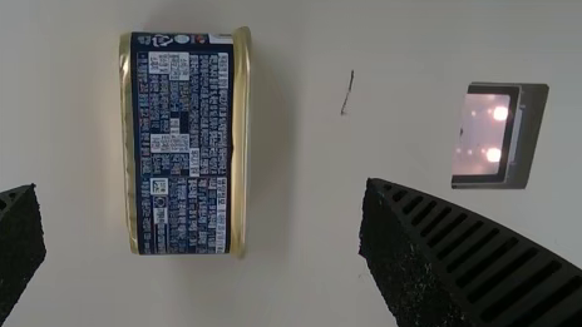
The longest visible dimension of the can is 91 mm.
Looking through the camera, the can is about 190 mm away.
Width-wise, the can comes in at 49 mm.
